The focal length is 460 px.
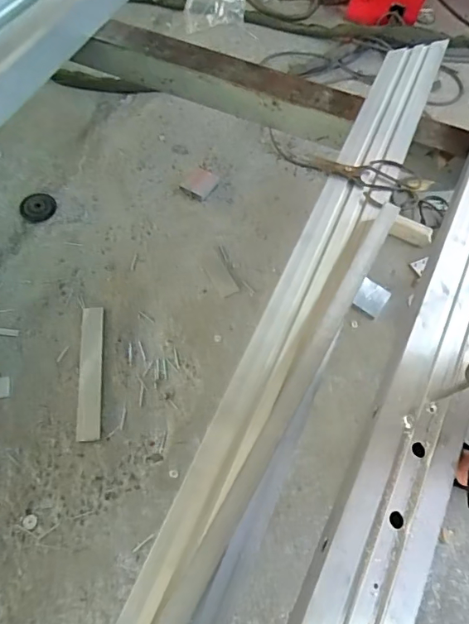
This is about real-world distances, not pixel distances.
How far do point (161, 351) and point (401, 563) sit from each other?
0.759 meters

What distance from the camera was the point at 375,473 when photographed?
53.1cm

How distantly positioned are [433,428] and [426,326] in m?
0.133

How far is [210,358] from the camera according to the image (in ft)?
3.695

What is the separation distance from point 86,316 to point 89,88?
85.7 centimetres

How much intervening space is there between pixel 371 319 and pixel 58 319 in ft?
2.598

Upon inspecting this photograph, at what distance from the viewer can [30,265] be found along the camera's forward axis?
125.5cm

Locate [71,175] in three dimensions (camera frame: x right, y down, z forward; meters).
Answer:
(-0.479, -0.401, 1.366)

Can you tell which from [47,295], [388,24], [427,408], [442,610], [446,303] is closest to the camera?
[427,408]

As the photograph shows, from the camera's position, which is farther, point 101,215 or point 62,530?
point 101,215

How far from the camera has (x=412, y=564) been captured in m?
0.492

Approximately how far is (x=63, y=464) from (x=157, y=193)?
78.0 centimetres

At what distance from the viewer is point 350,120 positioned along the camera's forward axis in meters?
0.914

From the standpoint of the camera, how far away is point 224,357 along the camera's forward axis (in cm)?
112.8

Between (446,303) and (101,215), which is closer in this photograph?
(446,303)

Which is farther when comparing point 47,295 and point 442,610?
point 47,295

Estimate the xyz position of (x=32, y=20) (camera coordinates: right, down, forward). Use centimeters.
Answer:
(-40.8, -59.0, 93.7)

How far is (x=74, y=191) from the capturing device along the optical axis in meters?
1.349

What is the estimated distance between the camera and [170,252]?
125.6cm

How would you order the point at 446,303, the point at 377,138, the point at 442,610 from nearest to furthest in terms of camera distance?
1. the point at 446,303
2. the point at 377,138
3. the point at 442,610

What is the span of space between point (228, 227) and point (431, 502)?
37.22 inches

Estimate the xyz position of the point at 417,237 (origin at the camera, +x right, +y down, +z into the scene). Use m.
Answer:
(0.506, -0.207, 1.284)

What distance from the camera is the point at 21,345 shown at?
1141 mm
